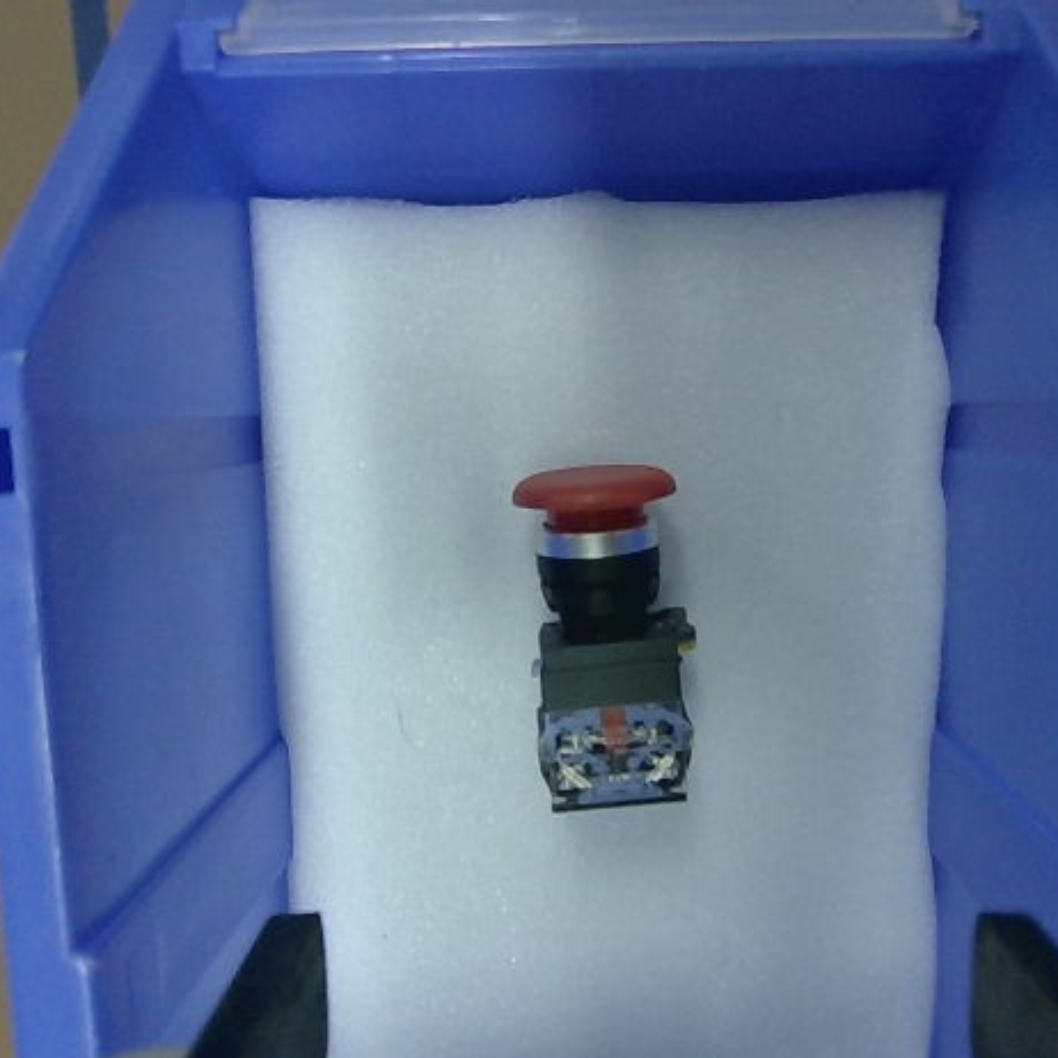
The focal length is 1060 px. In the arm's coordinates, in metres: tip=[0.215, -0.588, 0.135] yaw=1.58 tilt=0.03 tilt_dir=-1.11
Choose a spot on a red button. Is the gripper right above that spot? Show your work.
Red button: pixel (587, 498)
Where the gripper would land: (639, 754)
Gap right in the image ≈ -0.011 m
Gap up in the image ≈ 0.061 m
Image right, in the arm's axes = (cos(yaw), sin(yaw)) = (cos(1.58), sin(1.58)) = (-0.009, 1.000)
Image up, in the arm's axes = (-sin(yaw), cos(yaw)) = (-1.000, -0.009)
Move = gap right · image right + gap up · image up = -0.011 · (-0.009, 1.000) + 0.061 · (-1.000, -0.009) = (-0.061, -0.012) m
Goal = tip + move = (0.215, -0.588) + (-0.061, -0.012) = (0.154, -0.600) m
Distance to move = √((-0.061)² + (-0.012)²) = 0.062 m
Lined up (within 0.02 m)? 0.062 ≥ 0.02, so no
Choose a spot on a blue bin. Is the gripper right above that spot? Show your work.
Blue bin: pixel (104, 296)
Where the gripper would land: (639, 754)
Gap right in the image ≈ -0.095 m
Gap up in the image ≈ 0.101 m
Image right, in the arm's axes = (cos(yaw), sin(yaw)) = (cos(1.58), sin(1.58)) = (-0.009, 1.000)
Image up, in the arm's axes = (-sin(yaw), cos(yaw)) = (-1.000, -0.009)
Move = gap right · image right + gap up · image up = -0.095 · (-0.009, 1.000) + 0.101 · (-1.000, -0.009) = (-0.100, -0.096) m
Goal = tip + move = (0.215, -0.588) + (-0.100, -0.096) = (0.115, -0.684) m
Distance to move = √((-0.100)² + (-0.096)²) = 0.139 m
Lined up (within 0.02 m)? 0.139 ≥ 0.02, so no
